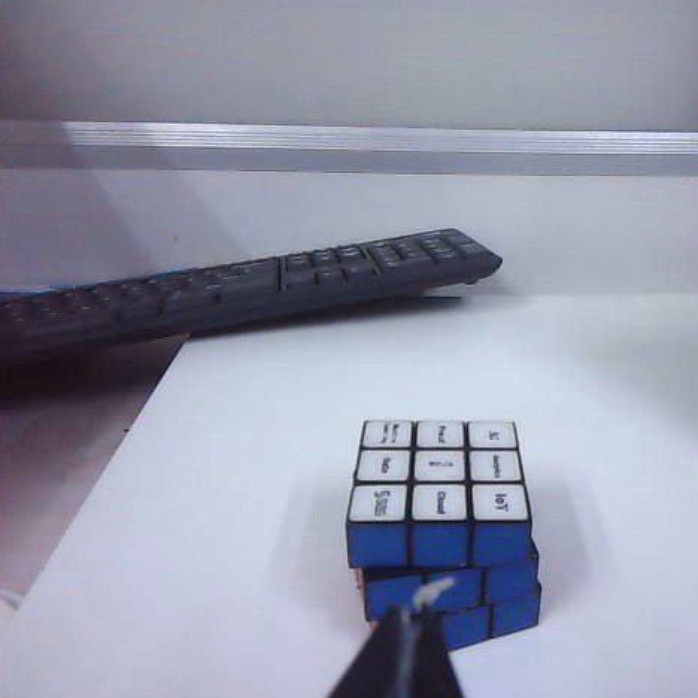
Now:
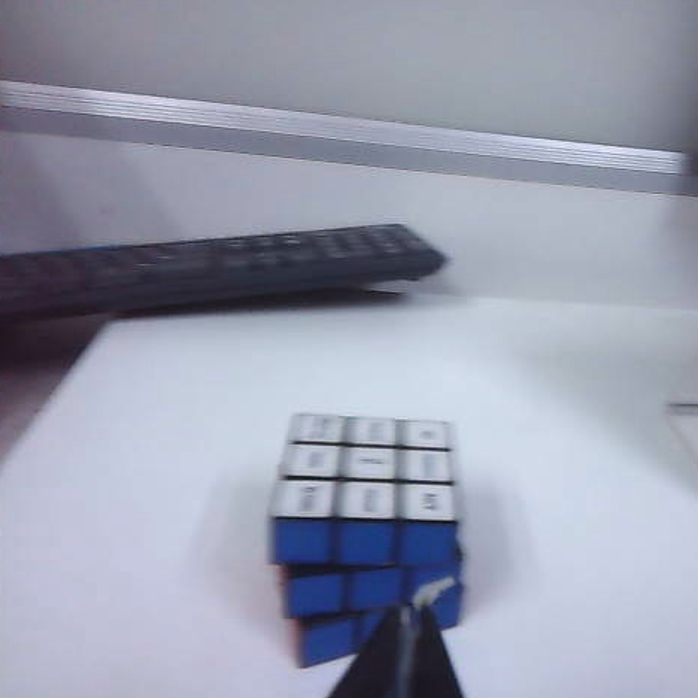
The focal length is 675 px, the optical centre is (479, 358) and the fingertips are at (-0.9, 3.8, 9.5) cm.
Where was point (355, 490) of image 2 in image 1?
[427, 493]
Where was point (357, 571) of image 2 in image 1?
[432, 573]
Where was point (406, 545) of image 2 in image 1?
[480, 545]
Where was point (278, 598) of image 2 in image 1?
[359, 601]
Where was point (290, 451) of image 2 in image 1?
[362, 457]
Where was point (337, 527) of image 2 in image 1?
[412, 530]
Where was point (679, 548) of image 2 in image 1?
out of view
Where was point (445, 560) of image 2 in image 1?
[519, 559]
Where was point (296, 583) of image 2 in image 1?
[372, 586]
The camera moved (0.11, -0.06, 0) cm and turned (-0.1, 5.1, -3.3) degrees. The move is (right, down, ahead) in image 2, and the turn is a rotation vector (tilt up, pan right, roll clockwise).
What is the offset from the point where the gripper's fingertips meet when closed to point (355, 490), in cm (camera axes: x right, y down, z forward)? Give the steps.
In image 1: (427, 493)
Lens distortion: small
Corrected for the turn = (427, 493) rotated by (0.1, -5.1, 3.3) degrees = (358, 488)
Parallax in x = 358 - 355 = 3 px, too small to triangulate
Depth by eye ≈ 21.6 cm
Right of the camera = (x - centre x) × depth / focal length = (355 - 479) × 21.6 / 675 = -4.0 cm
Down from the camera = (y - centre y) × depth / focal length = (490 - 358) × 21.6 / 675 = 4.2 cm
Offset = (right, down, depth) - fingertips = (-4.0, 4.2, 21.6) - (-0.9, 3.8, 9.5) = (-3.1, 0.4, 12.1) cm
Would the fingertips close on that exact spot? no
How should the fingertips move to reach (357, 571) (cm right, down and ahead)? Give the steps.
In image 1: (432, 573)
Lens distortion: small
Corrected for the turn = (432, 573) rotated by (0.1, -5.1, 3.3) degrees = (359, 569)
Parallax in x = 359 - 357 = 2 px, too small to triangulate
Depth by eye ≈ 21.2 cm
Right of the camera = (x - centre x) × depth / focal length = (357 - 479) × 21.2 / 675 = -3.8 cm
Down from the camera = (y - centre y) × depth / focal length = (571 - 358) × 21.2 / 675 = 6.7 cm
Offset = (right, down, depth) - fingertips = (-3.8, 6.7, 21.2) - (-0.9, 3.8, 9.5) = (-2.9, 2.9, 11.7) cm
Would the fingertips close on that exact spot? no
